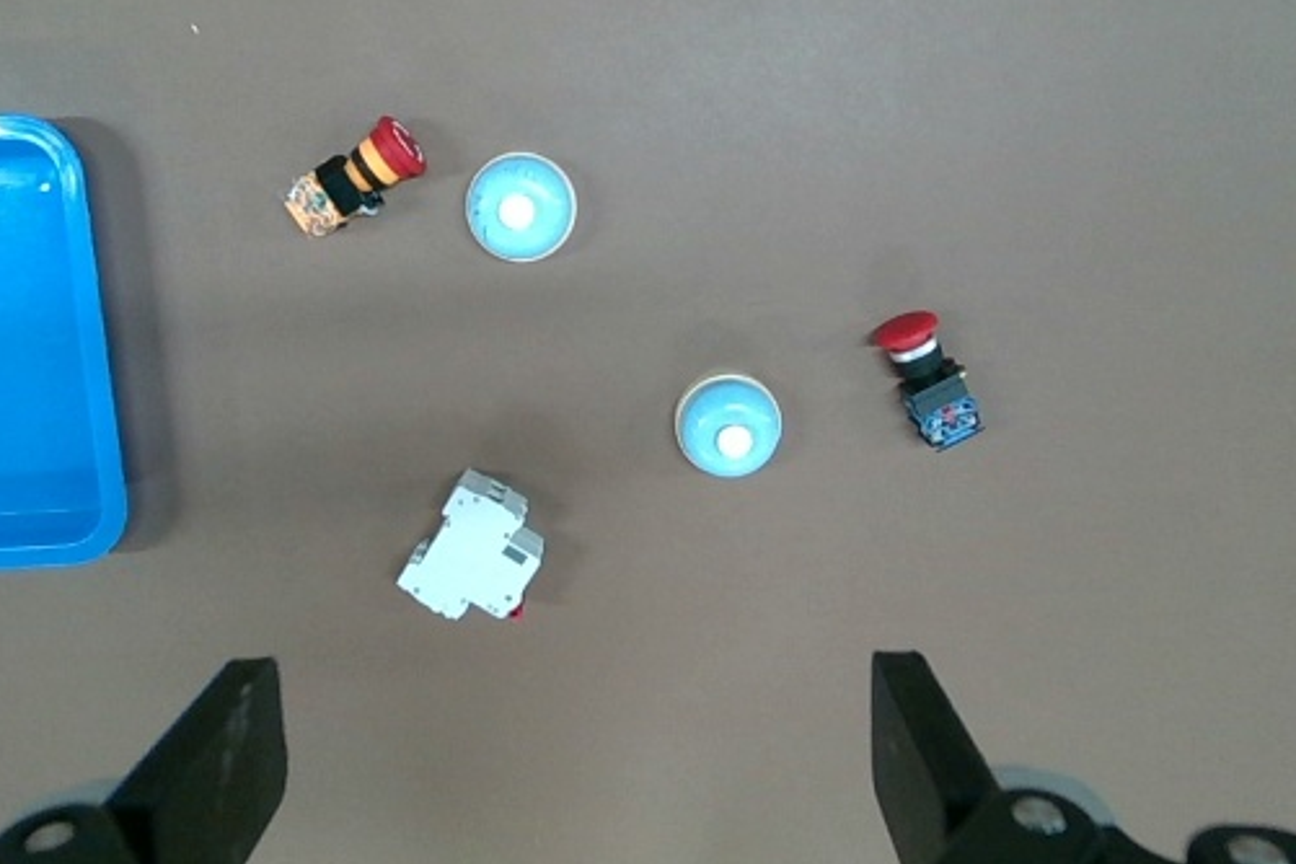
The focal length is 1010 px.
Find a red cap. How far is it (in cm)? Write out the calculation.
Location: (904, 332)
Edge pixels: (878, 346), (936, 317)
Apparent size = sqrt((936 - 878)**2 + (346 - 317)**2) = 65 px
Physical size ~ 3.7 cm
Distance = focal length * physical size / apparent size = 1010 * 3.7 / 65 = 57.5 cm
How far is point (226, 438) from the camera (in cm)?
61.2
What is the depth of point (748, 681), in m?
0.646
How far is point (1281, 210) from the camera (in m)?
0.606
